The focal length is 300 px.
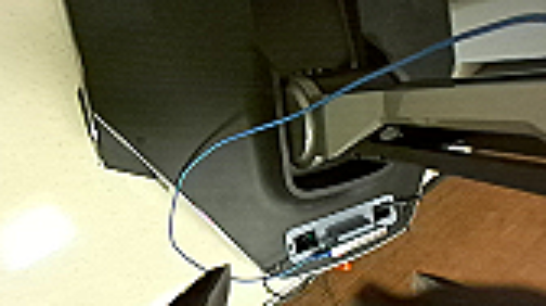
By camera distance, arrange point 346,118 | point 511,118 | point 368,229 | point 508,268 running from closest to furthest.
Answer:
point 511,118, point 346,118, point 368,229, point 508,268

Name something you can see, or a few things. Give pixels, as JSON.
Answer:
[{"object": "blue cable", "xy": [245, 135]}]

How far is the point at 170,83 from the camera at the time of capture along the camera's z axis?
382 mm

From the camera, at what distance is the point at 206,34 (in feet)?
1.292

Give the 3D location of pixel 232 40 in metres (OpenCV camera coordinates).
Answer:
(-0.056, -0.154, 0.403)

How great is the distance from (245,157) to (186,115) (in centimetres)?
9.7

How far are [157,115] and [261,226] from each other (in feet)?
0.692

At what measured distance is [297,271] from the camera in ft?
1.523

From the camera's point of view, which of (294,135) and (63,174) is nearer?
(294,135)

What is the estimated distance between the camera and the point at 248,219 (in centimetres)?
42.4

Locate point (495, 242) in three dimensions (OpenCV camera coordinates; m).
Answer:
(0.913, 0.367, 1.207)

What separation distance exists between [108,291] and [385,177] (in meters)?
0.663

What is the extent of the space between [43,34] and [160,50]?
1.182 feet

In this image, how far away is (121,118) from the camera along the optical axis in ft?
1.198

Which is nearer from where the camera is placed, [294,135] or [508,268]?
[294,135]

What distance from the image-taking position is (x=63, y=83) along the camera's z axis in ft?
1.924

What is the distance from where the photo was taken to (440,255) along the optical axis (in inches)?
46.97

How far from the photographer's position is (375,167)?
490mm
